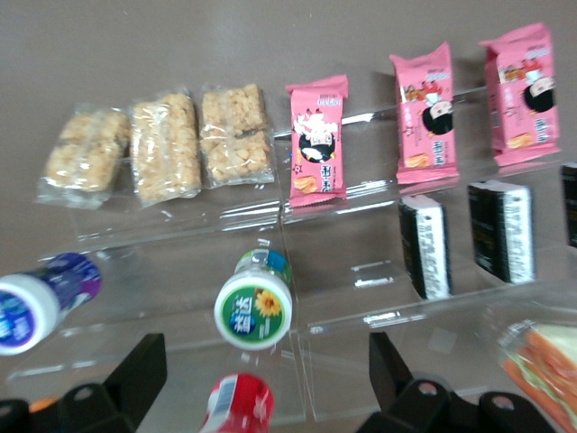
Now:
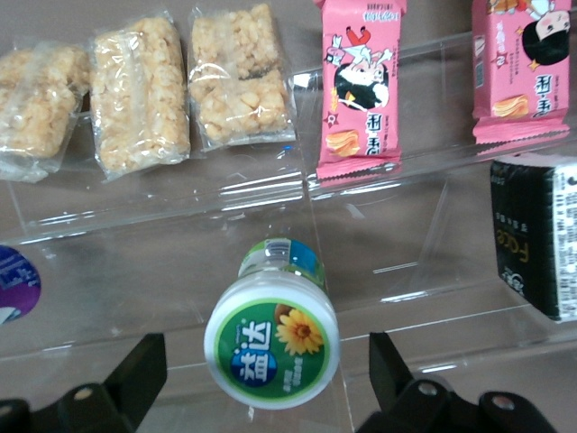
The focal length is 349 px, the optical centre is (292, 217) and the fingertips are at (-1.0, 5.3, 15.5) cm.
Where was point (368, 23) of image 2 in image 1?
[321, 107]
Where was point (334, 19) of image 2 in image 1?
[299, 104]
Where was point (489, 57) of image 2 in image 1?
[401, 128]
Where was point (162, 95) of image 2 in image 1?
[182, 149]
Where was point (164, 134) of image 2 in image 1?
[184, 178]
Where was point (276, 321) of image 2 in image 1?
[255, 297]
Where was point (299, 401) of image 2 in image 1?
[268, 344]
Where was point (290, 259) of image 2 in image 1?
[268, 263]
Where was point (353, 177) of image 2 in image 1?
[314, 206]
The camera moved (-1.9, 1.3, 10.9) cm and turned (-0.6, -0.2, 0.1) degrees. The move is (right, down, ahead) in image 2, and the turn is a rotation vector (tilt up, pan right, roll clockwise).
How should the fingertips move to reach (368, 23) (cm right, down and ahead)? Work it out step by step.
In image 1: (321, 107)
Lens distortion: small
With the camera's turn undone = (321, 107) rotated by (0.6, 0.2, -0.1) degrees = (322, 103)
Disparity in y = 103 - 23 = 80 px
Pixels from centre = 103 - 217 = -114 px
Depth = (focal length × move down - pixels from centre × move ahead) / disparity = (349 × 1.3 - (-114) × 10.9) / 80 = (453.7 - (-1242.6)) / 80 = 1696.3 / 80 = 21.2 cm
Right of the camera = (x - centre x) × depth / focal length = (368 - 292) × 21.2 / 349 = 4.6 cm
Down from the camera = (y - centre y) × depth / focal length = (23 - 217) × 21.2 / 349 = -11.8 cm
Offset = (right, down, depth) - fingertips = (4.6, -11.8, 21.2) - (-1.0, 5.3, 15.5) = (5.6, -17.1, 5.7) cm
Between the fingers? no
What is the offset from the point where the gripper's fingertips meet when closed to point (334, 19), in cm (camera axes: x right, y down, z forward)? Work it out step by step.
In image 1: (299, 104)
Lens distortion: small
With the camera's turn undone = (299, 104) rotated by (0.6, 0.2, -0.1) degrees = (300, 100)
Disparity in y = 100 - 19 = 81 px
Pixels from centre = 100 - 217 = -117 px
Depth = (focal length × move down - pixels from centre × move ahead) / disparity = (349 × 1.3 - (-117) × 10.9) / 81 = (453.7 - (-1275.3)) / 81 = 1729 / 81 = 21.3 cm
Right of the camera ≈ 2.6 cm
Down from the camera ≈ -12.2 cm
Offset = (right, down, depth) - fingertips = (2.6, -12.2, 21.3) - (-1.0, 5.3, 15.5) = (3.6, -17.5, 5.8) cm
Between the fingers? no
